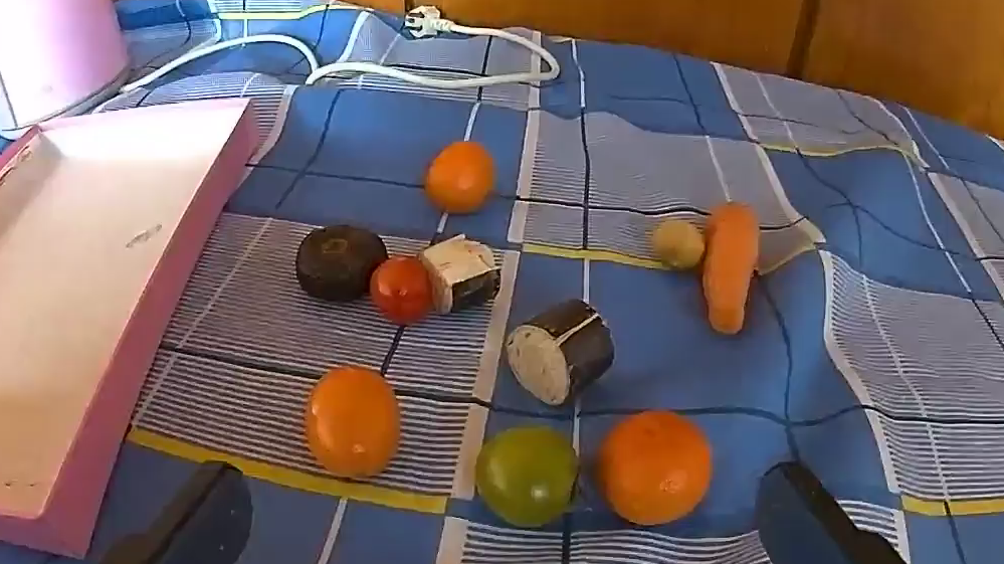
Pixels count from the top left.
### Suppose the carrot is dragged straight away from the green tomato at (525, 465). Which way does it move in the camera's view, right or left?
Right

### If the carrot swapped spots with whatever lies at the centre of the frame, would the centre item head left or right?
Right

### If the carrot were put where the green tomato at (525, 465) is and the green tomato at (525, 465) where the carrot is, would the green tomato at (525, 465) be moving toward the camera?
No

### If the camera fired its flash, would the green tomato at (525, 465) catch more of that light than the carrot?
Yes

